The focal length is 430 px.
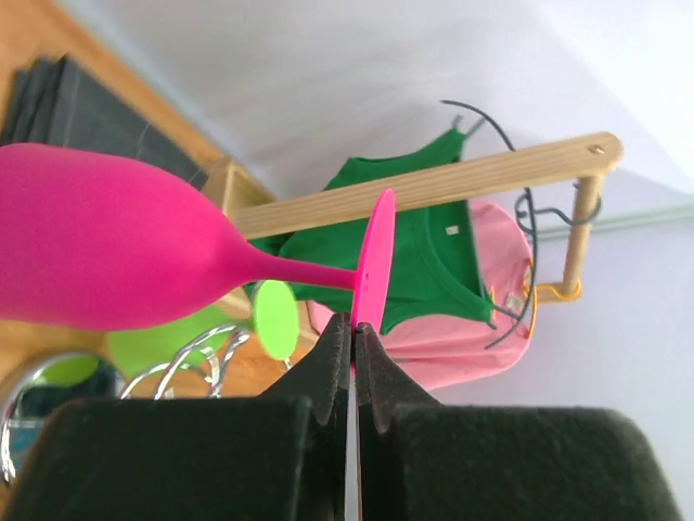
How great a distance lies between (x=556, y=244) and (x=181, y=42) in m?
0.891

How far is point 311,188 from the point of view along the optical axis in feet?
3.038

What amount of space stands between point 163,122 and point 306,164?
0.289 m

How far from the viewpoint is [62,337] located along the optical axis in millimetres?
439

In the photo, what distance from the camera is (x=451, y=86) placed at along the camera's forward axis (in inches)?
26.37

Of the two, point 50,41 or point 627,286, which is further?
point 627,286

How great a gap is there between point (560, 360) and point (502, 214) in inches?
14.69

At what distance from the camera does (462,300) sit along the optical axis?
25.79 inches

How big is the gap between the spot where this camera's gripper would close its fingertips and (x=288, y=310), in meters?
0.269

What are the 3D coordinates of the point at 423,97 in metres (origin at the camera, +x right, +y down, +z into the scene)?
(0.114, -0.272, 0.688)

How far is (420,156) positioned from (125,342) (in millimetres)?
477

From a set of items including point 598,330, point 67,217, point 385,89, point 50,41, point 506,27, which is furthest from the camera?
point 598,330

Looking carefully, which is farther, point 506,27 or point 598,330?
point 598,330

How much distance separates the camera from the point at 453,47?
0.601 meters

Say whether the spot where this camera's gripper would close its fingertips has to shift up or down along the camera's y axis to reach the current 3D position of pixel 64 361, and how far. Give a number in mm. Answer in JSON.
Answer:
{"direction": "down", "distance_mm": 80}

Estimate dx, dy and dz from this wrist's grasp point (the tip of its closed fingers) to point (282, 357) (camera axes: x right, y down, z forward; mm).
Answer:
(-63, 65, 232)

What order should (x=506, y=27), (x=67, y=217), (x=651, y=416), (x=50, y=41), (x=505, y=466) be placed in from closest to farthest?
(x=505, y=466)
(x=67, y=217)
(x=50, y=41)
(x=506, y=27)
(x=651, y=416)

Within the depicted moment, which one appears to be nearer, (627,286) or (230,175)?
(230,175)

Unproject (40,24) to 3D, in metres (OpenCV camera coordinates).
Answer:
(-0.352, -0.269, 0.471)

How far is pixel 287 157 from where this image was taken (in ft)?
2.709

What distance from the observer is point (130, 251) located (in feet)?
0.467

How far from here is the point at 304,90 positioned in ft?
2.198

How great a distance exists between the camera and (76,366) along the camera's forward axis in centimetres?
43.3

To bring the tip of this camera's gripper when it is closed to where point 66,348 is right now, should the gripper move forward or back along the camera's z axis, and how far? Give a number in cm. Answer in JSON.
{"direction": "forward", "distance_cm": 29.1}

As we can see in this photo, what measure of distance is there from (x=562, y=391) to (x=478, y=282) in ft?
1.597

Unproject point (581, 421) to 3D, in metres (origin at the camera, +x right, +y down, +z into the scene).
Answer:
(0.018, 0.012, 0.033)

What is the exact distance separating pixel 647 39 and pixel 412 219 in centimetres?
41.7
